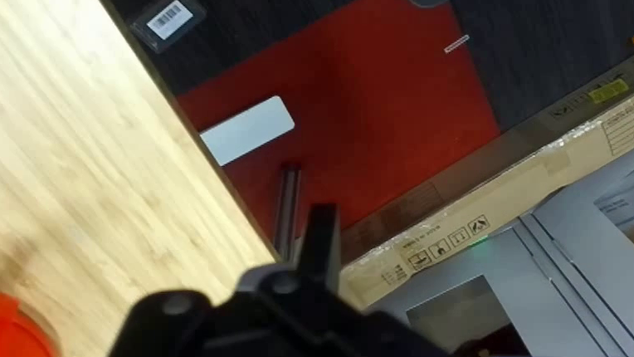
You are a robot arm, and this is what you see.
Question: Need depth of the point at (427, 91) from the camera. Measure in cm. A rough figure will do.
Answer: 134

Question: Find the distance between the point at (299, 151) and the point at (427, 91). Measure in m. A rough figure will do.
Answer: 0.31

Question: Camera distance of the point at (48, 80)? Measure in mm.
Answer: 322

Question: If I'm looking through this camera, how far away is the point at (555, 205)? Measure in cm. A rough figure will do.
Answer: 134

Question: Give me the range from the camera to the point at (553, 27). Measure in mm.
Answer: 1299

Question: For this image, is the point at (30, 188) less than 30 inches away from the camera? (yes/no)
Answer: yes

